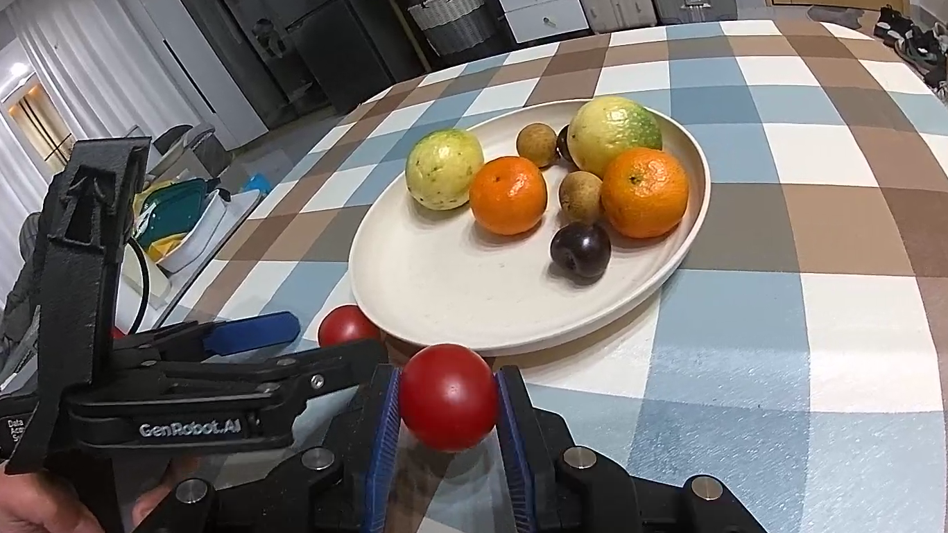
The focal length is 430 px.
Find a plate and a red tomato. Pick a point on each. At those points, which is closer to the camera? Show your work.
Plate: pixel (431, 278), depth ≈ 23.4 cm
Red tomato: pixel (446, 387), depth ≈ 10.9 cm
Depths: 10.9 < 23.4
Answer: red tomato
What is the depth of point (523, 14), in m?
1.581
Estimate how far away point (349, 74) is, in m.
2.160
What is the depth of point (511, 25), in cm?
164.1
